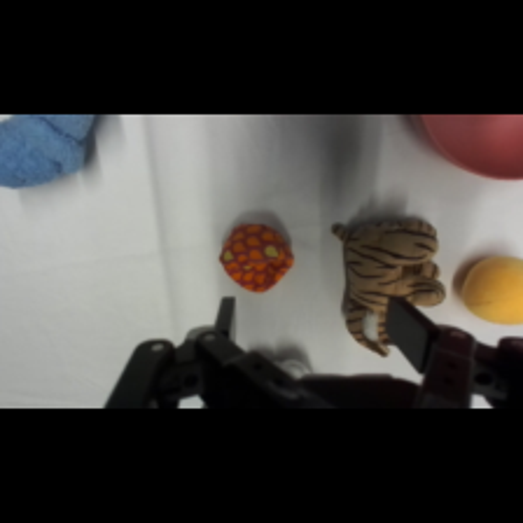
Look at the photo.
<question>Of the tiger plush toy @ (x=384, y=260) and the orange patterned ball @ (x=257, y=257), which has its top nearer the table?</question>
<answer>the orange patterned ball</answer>
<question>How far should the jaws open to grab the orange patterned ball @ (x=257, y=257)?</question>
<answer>about 0.064 metres</answer>
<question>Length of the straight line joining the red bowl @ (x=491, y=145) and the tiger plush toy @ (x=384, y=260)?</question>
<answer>about 0.144 metres</answer>
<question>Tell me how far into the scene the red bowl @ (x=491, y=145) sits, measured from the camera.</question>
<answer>about 0.254 metres</answer>
